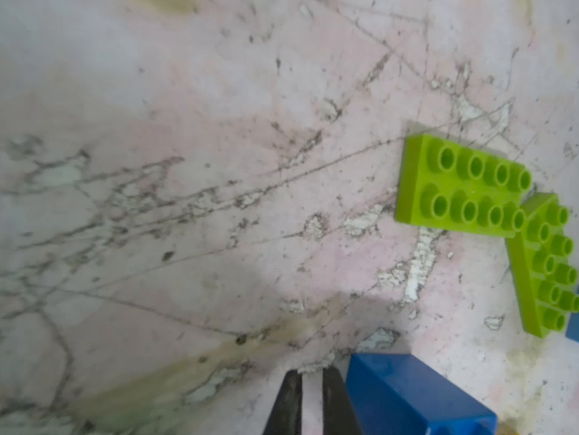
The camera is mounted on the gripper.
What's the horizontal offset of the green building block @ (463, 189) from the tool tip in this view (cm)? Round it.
Should be 6 centimetres to the right.
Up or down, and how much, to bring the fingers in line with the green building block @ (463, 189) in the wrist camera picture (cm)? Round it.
Offset is 4 centimetres up.
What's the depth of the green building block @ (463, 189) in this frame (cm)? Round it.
About 12 centimetres.
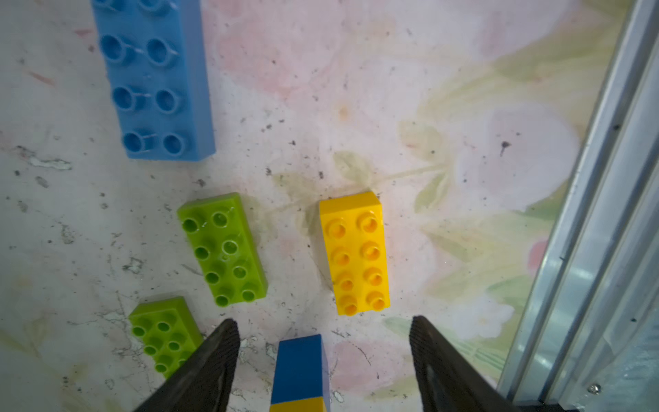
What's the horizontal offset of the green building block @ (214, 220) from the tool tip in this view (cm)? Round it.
Should be 6 centimetres to the left.
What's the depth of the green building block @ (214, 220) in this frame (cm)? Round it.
About 12 centimetres.
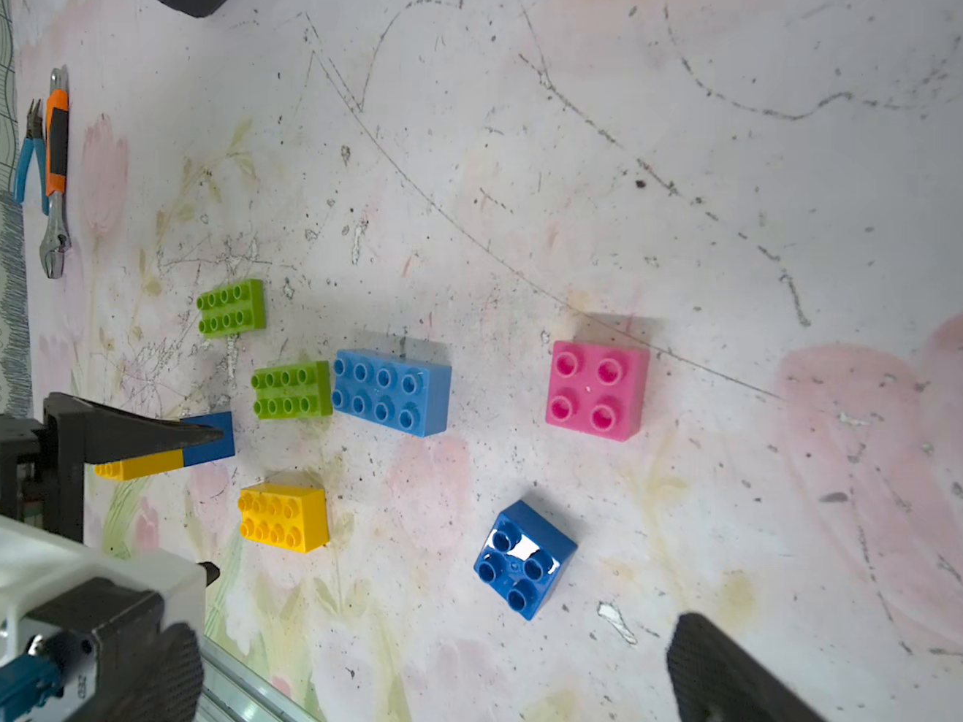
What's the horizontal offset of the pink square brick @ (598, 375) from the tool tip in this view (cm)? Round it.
Should be 6 centimetres to the right.
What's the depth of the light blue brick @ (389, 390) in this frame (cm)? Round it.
About 25 centimetres.
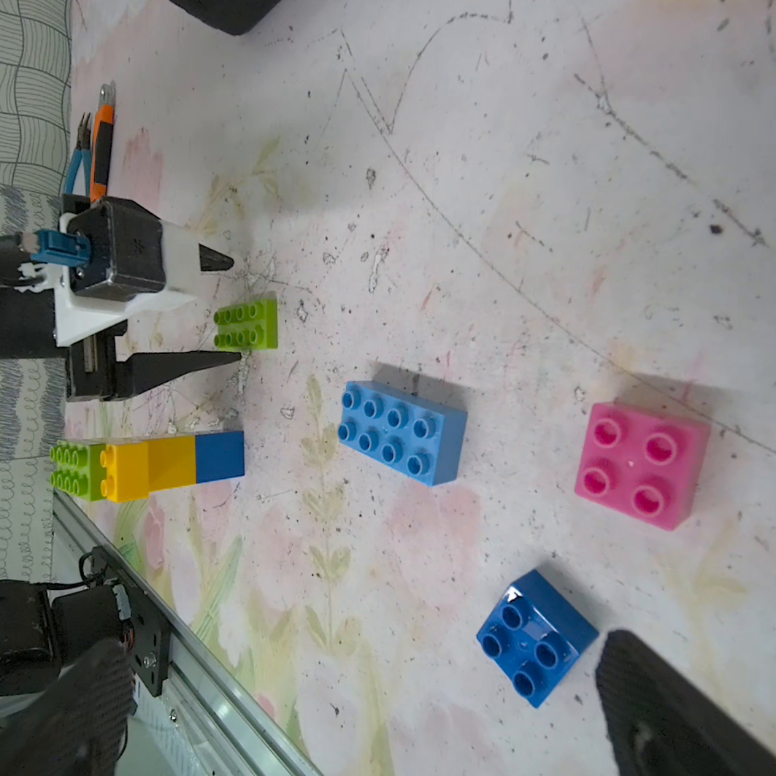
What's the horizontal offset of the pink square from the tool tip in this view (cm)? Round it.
Should be 9 centimetres to the right.
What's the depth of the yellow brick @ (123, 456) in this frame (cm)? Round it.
About 29 centimetres.
